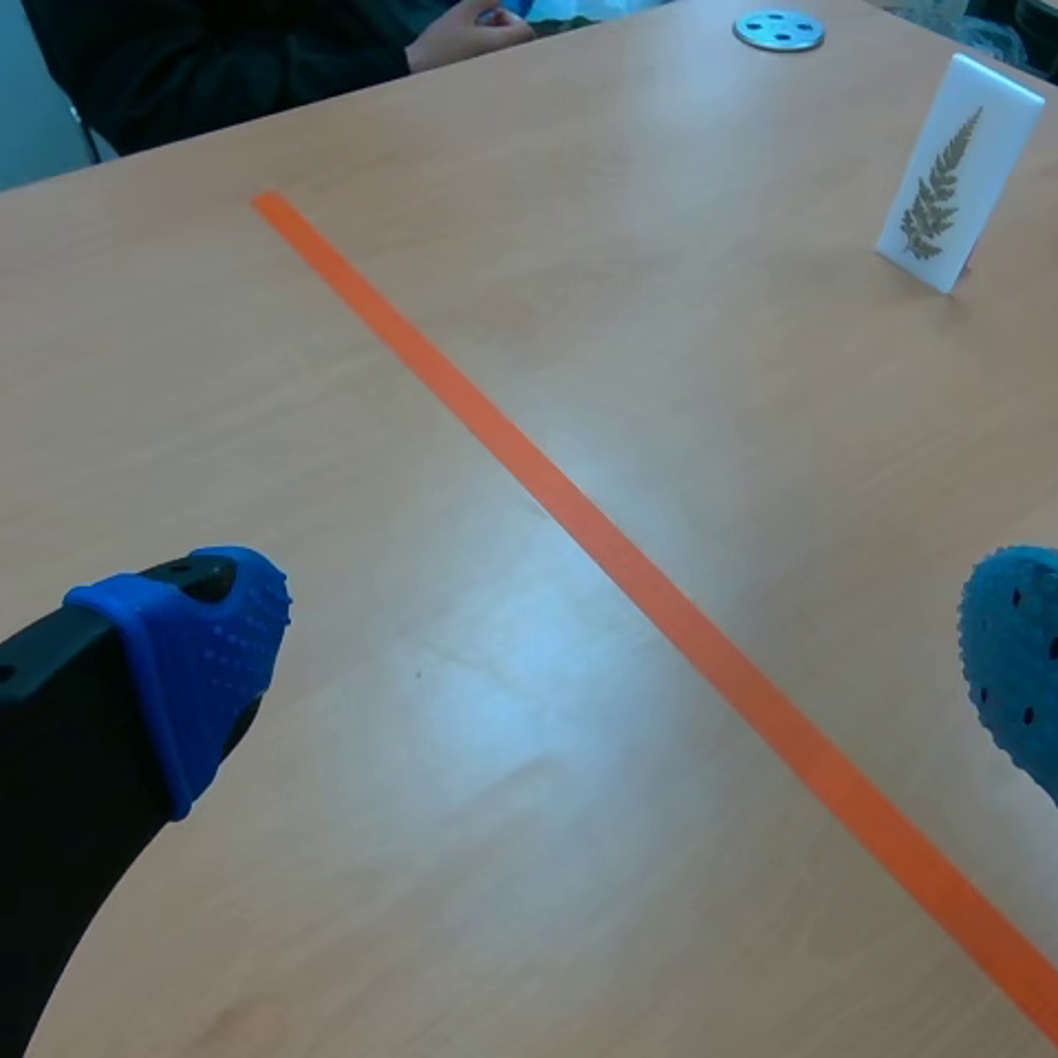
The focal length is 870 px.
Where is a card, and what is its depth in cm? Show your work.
Pixel: (957, 177)
Edge pixels: (911, 152), (1000, 196)
Size in pixels = sqrt((1000 - 911)^2 + (196 - 152)^2) = 99 px
Real size ≈ 5.5 cm
Distance = focal length * real size / size in pixels = 870 * 5.5 / 99 = 48.3 cm
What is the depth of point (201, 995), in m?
0.270
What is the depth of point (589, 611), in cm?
36.1
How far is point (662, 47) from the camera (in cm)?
68.5
